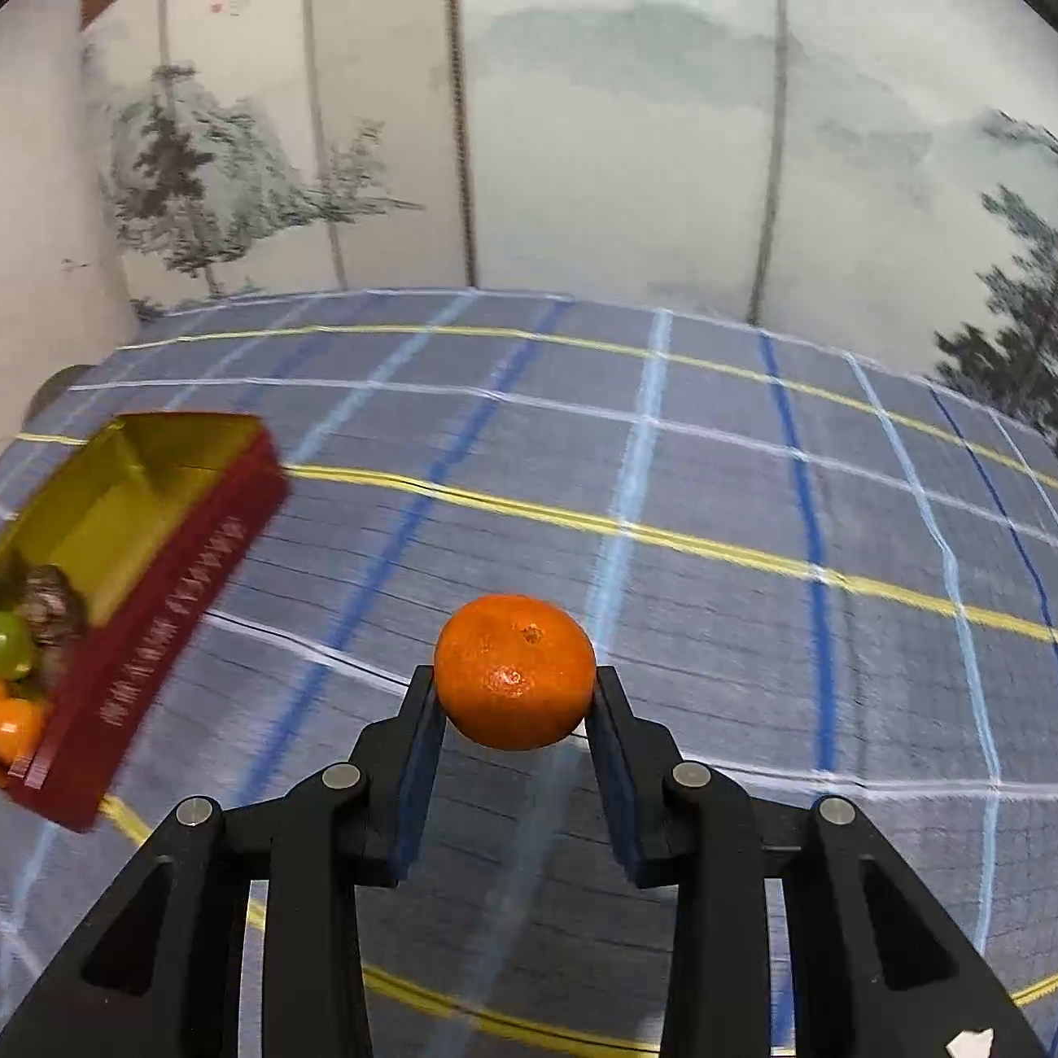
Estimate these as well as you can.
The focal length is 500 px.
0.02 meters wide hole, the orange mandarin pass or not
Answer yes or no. no
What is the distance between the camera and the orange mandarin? 0.10 meters
